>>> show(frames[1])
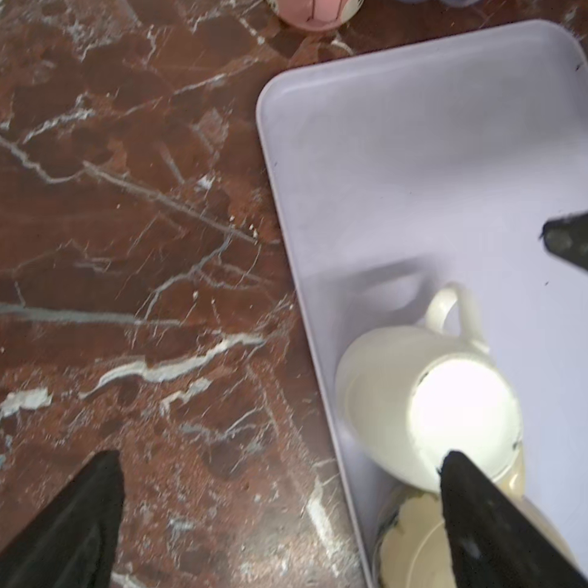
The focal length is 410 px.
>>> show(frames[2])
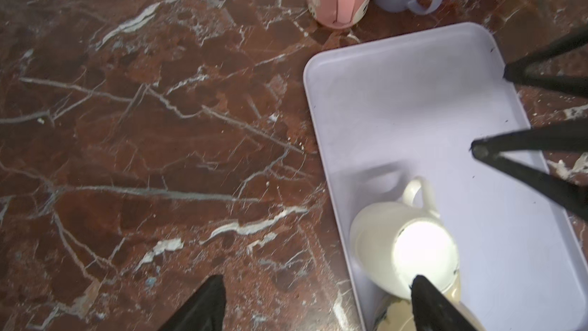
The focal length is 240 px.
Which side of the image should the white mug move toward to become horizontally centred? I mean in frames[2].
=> left
